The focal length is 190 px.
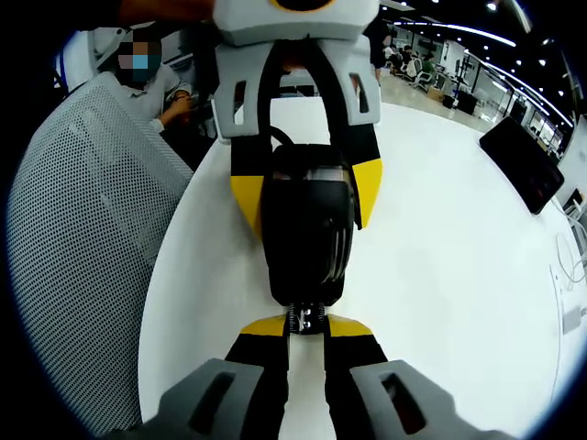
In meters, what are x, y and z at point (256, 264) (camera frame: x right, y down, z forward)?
(-0.035, 0.031, 0.148)

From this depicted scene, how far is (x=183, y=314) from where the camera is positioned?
122 millimetres

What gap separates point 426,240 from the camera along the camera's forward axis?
0.154 metres

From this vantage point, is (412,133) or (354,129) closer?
(354,129)

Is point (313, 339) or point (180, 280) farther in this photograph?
point (180, 280)

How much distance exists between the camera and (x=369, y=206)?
0.115 m

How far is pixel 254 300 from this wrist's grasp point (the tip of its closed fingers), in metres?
0.039

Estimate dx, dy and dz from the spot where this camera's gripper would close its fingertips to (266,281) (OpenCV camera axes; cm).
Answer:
(-3.0, -1.9, 1.4)

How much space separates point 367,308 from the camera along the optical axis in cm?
12.5

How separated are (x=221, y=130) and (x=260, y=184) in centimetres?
3.8

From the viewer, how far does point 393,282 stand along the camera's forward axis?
13.4 centimetres

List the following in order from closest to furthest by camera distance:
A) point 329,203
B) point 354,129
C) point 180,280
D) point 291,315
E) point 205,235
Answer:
1. point 329,203
2. point 354,129
3. point 291,315
4. point 180,280
5. point 205,235

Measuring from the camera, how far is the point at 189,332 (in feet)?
0.376

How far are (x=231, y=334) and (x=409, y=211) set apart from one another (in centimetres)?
19.1

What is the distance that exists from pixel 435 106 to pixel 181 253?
4218 mm

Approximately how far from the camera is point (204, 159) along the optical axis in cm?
23.9

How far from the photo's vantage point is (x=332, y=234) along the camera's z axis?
75 millimetres

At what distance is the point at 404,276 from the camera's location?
0.136m

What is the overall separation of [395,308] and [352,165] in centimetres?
10.5

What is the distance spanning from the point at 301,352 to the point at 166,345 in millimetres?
108

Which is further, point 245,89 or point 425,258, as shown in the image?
point 425,258

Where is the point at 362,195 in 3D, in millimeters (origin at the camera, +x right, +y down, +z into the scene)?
(37, -17, 110)

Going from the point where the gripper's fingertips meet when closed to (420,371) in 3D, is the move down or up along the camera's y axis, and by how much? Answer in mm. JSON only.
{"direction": "down", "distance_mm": 45}

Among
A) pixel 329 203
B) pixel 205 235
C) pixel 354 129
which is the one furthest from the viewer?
pixel 205 235

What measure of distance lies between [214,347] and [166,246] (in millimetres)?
110

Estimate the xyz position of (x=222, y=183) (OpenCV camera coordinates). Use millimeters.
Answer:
(-89, -47, 206)

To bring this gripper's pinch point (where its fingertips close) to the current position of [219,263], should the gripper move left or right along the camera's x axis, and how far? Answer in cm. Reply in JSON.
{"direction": "left", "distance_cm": 7.1}
